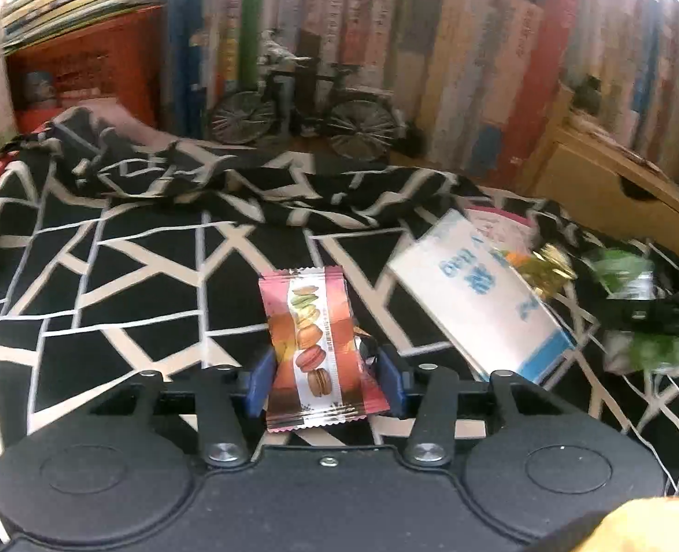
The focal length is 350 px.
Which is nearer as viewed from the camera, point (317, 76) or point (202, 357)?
point (202, 357)

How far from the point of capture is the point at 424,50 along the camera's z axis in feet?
0.837

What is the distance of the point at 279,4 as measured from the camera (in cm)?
22.4

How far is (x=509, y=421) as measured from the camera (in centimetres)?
6.7

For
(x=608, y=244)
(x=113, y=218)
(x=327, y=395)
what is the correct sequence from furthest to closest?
(x=608, y=244)
(x=113, y=218)
(x=327, y=395)

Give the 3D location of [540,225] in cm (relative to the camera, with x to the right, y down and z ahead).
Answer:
(17.2, -4.2, 25.8)

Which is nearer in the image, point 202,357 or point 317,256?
point 202,357

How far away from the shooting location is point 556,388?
0.179 m

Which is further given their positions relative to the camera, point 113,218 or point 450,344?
point 113,218

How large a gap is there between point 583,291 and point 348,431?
0.223 metres

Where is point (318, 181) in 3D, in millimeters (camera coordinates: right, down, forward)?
(-16, -73, 260)

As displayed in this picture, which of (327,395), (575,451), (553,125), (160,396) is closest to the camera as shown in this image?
(575,451)

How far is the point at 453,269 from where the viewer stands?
0.686 ft

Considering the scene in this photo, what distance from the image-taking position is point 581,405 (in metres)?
0.172

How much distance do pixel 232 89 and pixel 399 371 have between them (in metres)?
0.278

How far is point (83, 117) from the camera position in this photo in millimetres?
227

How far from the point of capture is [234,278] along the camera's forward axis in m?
0.200

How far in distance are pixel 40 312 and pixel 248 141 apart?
0.224 m

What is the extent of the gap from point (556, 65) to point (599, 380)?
24.5 cm

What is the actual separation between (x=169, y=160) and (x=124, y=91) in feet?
0.357

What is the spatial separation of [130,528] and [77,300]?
190 mm

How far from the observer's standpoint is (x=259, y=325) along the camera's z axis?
0.183 meters

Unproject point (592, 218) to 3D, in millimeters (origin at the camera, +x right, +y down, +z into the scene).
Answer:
(258, -56, 280)
